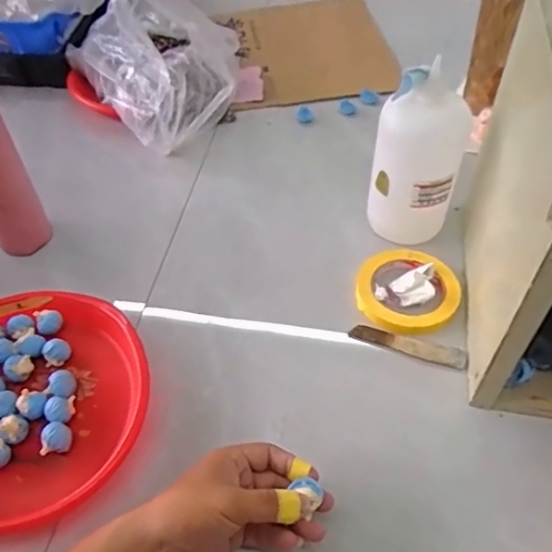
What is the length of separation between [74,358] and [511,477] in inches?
16.99

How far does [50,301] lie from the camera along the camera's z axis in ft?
1.979

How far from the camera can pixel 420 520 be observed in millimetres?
491

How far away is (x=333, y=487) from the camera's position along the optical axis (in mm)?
511

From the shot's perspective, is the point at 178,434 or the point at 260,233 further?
the point at 260,233

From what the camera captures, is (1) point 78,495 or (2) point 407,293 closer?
(1) point 78,495

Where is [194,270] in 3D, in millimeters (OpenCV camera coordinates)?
(-98, -6, 675)

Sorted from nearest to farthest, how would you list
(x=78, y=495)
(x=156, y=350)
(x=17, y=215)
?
(x=78, y=495), (x=156, y=350), (x=17, y=215)

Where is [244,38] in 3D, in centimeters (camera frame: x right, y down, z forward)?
(-5.8, -42.5, 101.5)

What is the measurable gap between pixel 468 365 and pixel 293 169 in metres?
0.356

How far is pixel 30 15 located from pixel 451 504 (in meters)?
0.889

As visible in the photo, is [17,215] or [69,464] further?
[17,215]

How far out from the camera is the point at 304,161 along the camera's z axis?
31.24 inches

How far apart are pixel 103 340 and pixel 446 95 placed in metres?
0.429

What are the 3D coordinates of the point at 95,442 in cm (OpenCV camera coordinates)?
(-17.0, 15.7, 52.5)

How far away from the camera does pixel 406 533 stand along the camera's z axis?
0.486 meters

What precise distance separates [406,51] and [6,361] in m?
0.781

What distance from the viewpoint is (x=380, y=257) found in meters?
0.660

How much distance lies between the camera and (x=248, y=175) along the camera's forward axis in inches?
30.84

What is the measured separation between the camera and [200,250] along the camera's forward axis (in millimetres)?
696

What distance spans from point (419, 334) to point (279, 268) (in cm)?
17.7

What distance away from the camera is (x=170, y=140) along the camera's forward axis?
807mm

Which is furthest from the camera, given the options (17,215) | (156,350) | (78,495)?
(17,215)
